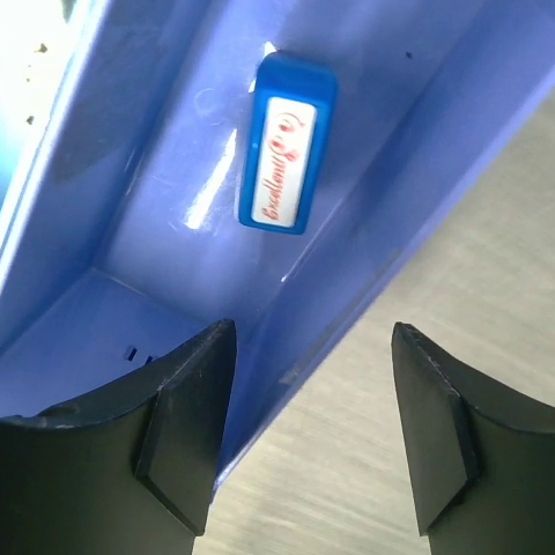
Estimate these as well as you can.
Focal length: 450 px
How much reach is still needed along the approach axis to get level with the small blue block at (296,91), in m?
About 0.038m, forward only.

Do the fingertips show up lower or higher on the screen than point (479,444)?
In the shot, the fingertips appear higher than point (479,444).

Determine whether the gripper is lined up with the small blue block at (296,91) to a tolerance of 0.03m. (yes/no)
No.

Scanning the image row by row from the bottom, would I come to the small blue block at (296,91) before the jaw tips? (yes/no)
No.

